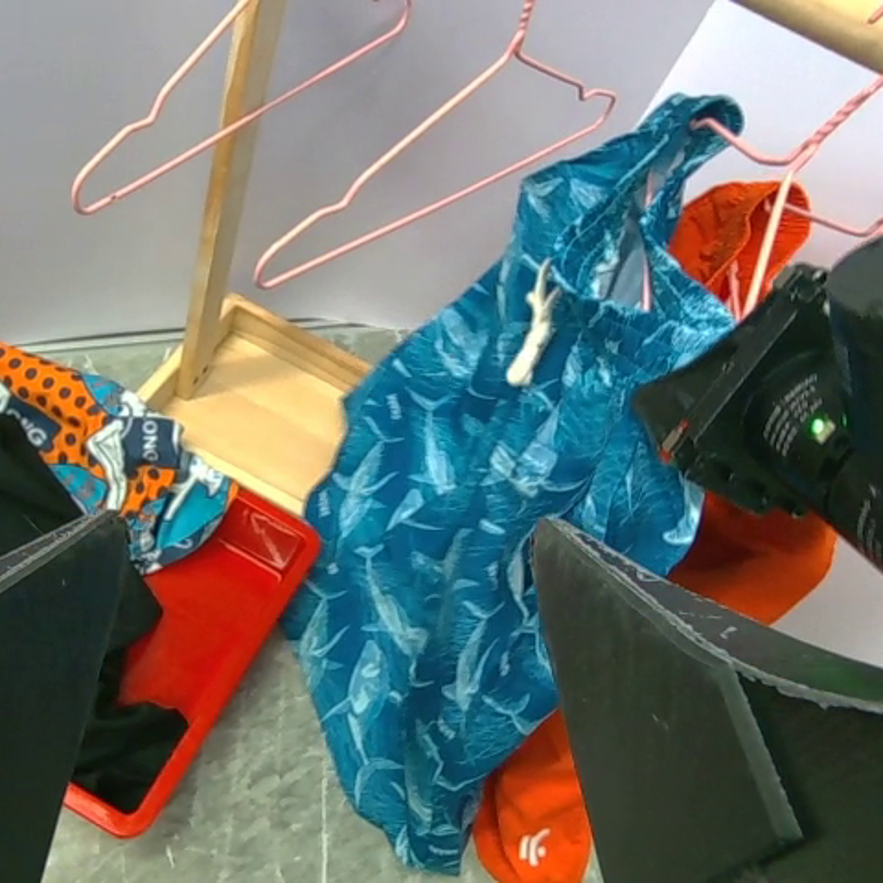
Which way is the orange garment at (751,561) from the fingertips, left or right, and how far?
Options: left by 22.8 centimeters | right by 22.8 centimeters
right by 22.8 centimeters
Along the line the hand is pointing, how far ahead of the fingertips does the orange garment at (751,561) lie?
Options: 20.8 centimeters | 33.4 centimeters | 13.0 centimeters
13.0 centimeters
